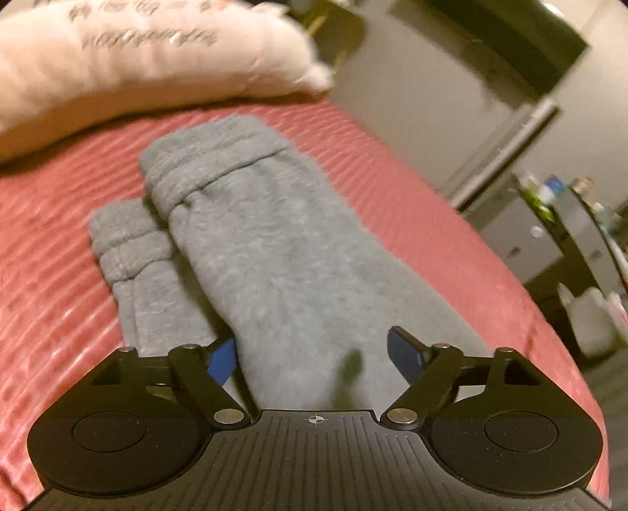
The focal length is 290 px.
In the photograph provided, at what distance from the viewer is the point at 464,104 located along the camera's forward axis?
134.9 centimetres

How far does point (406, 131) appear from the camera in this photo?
1595 millimetres

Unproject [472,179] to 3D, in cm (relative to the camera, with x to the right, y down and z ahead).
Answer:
(79.9, -44.0, 133.7)

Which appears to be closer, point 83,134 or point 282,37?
point 83,134

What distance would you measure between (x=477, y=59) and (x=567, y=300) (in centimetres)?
138.2

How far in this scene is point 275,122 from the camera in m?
0.37

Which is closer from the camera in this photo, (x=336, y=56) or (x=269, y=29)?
(x=269, y=29)

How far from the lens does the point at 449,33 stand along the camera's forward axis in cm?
113.7

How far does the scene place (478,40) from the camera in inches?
40.68

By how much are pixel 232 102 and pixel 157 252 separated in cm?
28.2

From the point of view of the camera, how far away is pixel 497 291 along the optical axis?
43.5 cm

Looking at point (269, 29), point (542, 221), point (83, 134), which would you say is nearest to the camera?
point (83, 134)

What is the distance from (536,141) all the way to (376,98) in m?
0.98

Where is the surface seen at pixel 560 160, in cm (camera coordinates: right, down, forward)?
(133.3, -57.2, 113.3)

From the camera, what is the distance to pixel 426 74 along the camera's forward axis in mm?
1348

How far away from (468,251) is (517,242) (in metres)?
1.02

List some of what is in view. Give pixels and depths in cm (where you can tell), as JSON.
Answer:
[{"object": "red ribbed bedspread", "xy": [47, 252]}, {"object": "cream pillow", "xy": [149, 59], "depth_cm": 18.6}]

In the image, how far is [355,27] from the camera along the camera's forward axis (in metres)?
1.28
